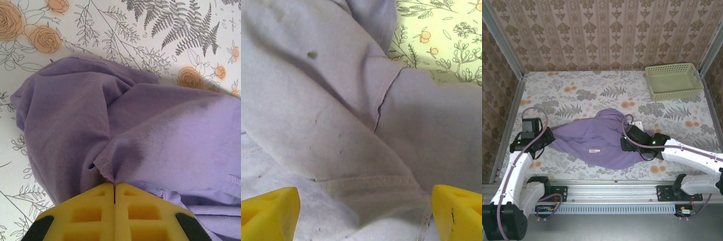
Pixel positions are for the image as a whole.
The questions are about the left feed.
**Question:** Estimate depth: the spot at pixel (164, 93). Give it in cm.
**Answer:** Estimated at 18.9 centimetres.

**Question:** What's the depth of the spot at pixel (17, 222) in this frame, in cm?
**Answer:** It's roughly 16.4 centimetres from the lens.

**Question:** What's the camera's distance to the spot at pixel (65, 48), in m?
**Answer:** 0.190 metres, roughly.

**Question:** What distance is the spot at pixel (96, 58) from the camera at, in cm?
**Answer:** Depth: 20.1 centimetres.

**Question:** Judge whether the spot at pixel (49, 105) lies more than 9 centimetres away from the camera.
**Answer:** yes

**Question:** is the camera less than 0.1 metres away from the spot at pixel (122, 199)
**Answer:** yes

